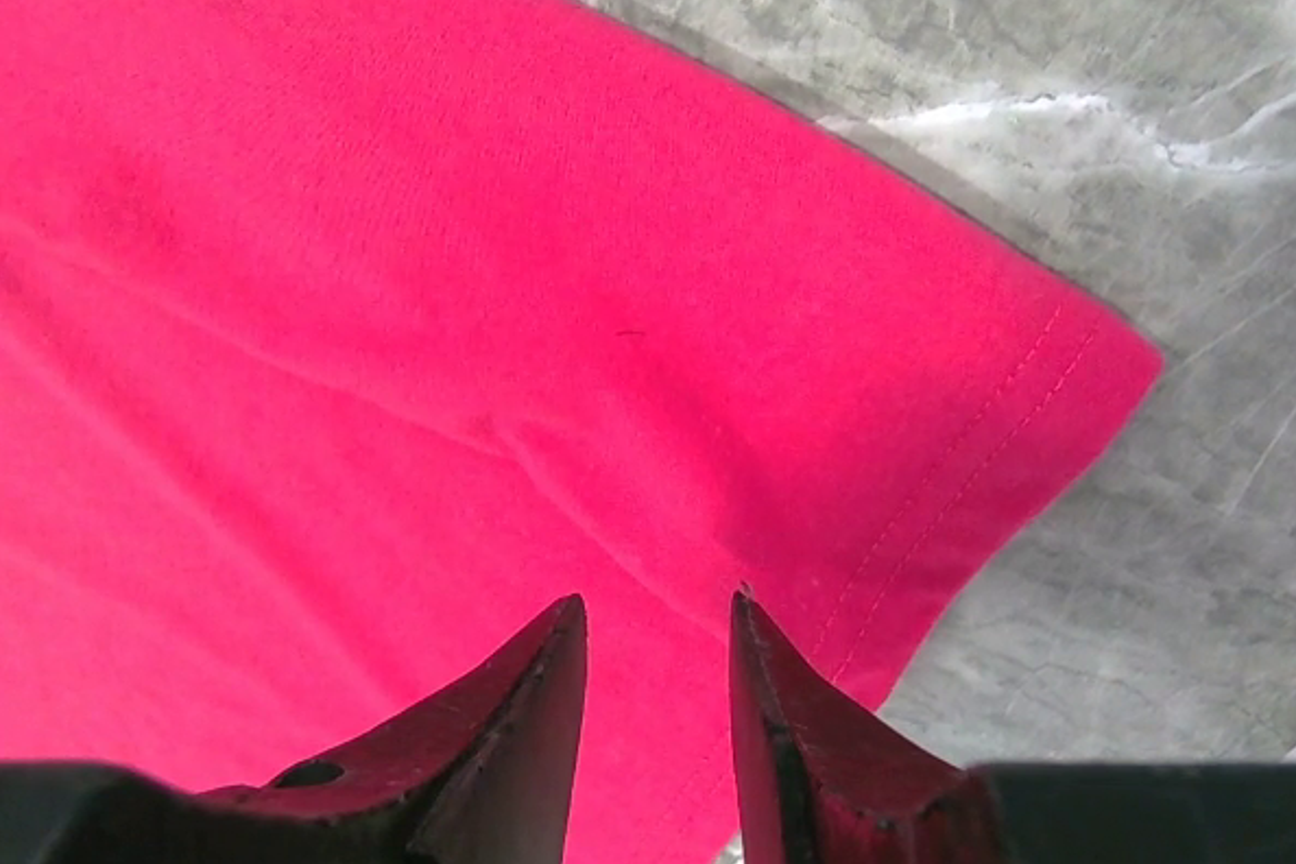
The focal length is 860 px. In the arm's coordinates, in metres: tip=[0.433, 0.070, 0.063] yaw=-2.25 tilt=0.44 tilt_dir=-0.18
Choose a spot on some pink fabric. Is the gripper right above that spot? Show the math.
Pink fabric: at (409, 317)
Spot straight below the gripper: (705, 506)
Offset right in the picture ≈ -0.064 m
Offset up in the picture ≈ 0.037 m
Picture right, in the arm's axes = (cos(yaw), sin(yaw)) = (cos(-2.25), sin(-2.25)) = (-0.628, -0.778)
Picture up, in the arm's axes = (-sin(yaw), cos(yaw)) = (0.778, -0.628)
Move = offset right * picture right + offset up * picture up = -0.064 * (-0.628, -0.778) + 0.037 * (0.778, -0.628) = (0.069, 0.027) m
New position = tip + move = (0.433, 0.070) + (0.069, 0.027) = (0.502, 0.097) m
Length of the move = sqrt(0.069^2 + 0.027^2) = 0.074 m
Lined up (within 0.02 m)? 0.074 >= 0.02, so no
